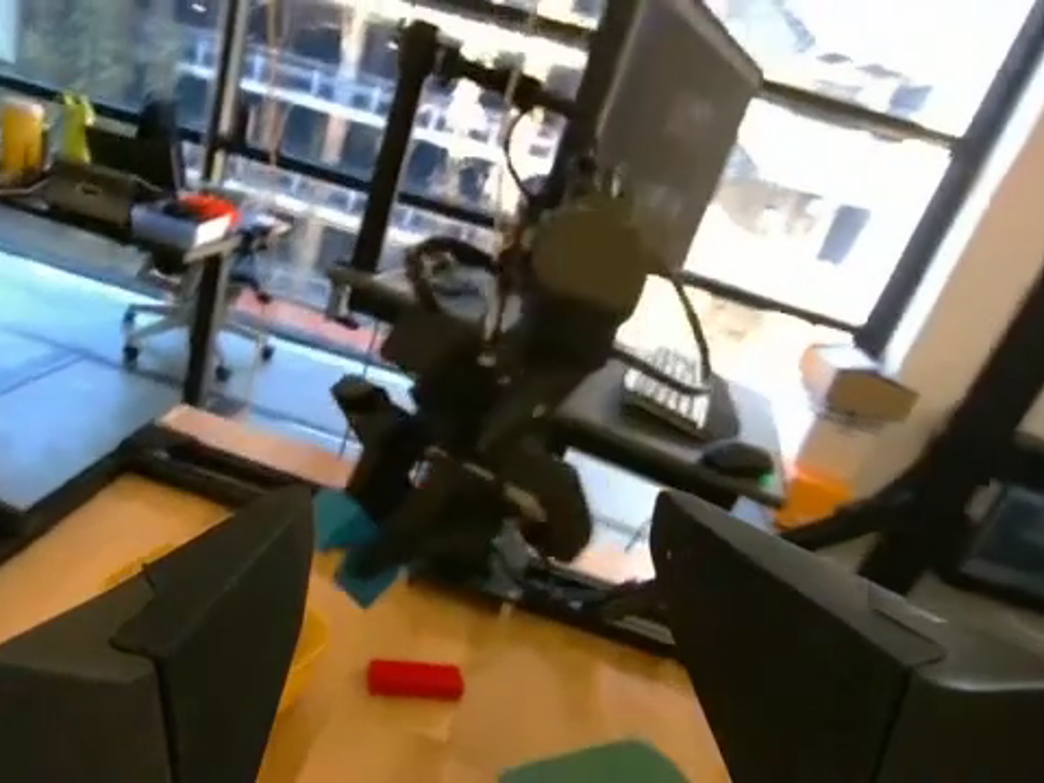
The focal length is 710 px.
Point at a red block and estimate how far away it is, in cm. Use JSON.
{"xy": [399, 677], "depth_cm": 55.1}
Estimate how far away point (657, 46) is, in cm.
86.6
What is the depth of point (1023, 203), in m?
2.614
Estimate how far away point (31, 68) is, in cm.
334.1
